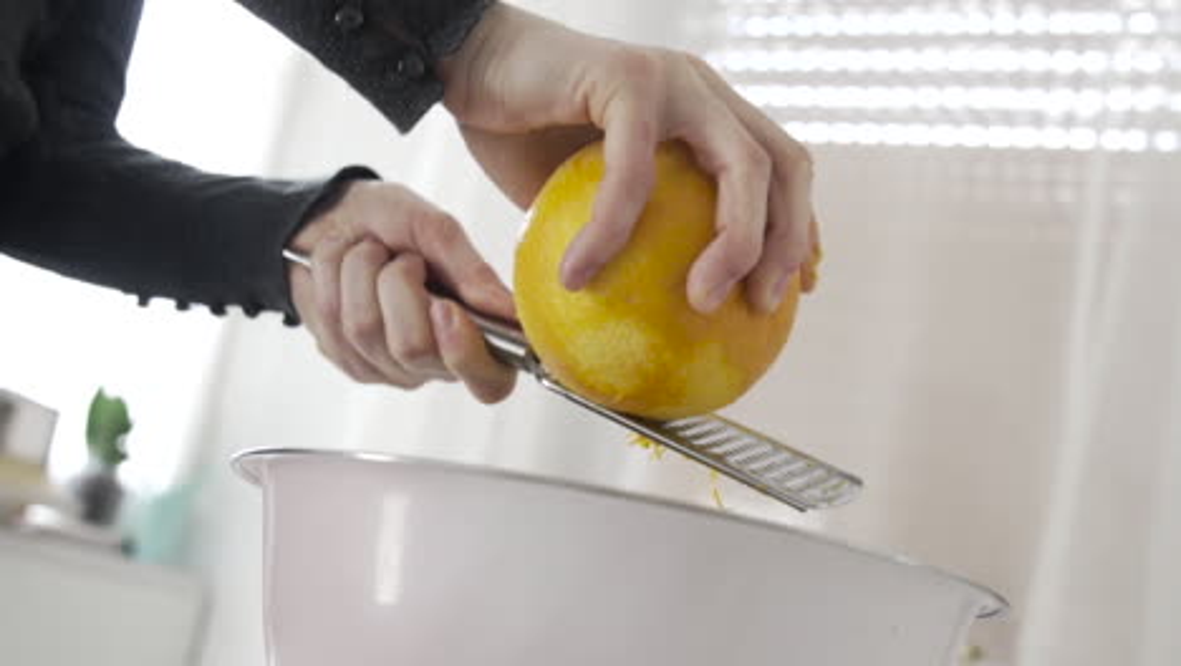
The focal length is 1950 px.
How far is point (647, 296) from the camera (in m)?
0.612
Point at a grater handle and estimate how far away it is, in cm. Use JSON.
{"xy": [490, 326], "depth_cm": 71.7}
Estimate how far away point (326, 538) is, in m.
0.618
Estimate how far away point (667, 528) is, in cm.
57.2
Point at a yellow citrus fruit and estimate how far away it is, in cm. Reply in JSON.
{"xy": [642, 298], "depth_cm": 61.3}
